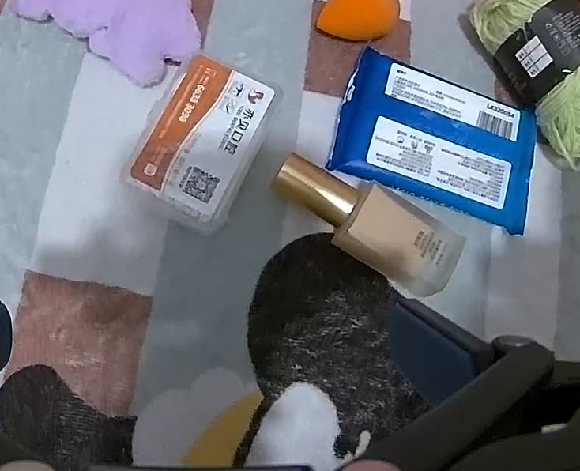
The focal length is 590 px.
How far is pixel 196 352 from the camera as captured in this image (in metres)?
0.306

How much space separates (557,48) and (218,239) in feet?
0.757

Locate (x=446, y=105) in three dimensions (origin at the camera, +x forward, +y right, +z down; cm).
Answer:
(34.5, 9.7, -7.6)

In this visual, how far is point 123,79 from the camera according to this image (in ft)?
1.074

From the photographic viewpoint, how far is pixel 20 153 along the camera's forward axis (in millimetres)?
307

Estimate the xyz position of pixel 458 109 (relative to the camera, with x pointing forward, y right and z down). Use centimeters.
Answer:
(34.5, 10.5, -7.4)

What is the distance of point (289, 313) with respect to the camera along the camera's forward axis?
1.051 feet

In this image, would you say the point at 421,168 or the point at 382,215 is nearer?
the point at 382,215

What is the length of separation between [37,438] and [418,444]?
0.878ft

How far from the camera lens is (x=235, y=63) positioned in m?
0.343

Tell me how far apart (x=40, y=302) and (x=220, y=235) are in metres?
0.104

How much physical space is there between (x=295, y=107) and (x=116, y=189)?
115mm

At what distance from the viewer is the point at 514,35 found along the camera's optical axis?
0.333m

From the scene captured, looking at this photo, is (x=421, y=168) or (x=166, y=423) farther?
(x=421, y=168)

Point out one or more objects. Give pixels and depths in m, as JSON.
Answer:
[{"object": "orange-white floss box", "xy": [204, 142], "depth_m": 0.296}, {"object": "purple plush", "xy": [113, 9], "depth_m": 0.302}, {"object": "blue wipes pack", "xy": [432, 138], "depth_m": 0.342}, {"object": "orange sponge", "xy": [358, 9], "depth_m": 0.334}, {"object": "foundation bottle", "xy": [370, 221], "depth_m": 0.306}]

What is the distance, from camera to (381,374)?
324mm

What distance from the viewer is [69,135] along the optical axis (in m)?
0.315
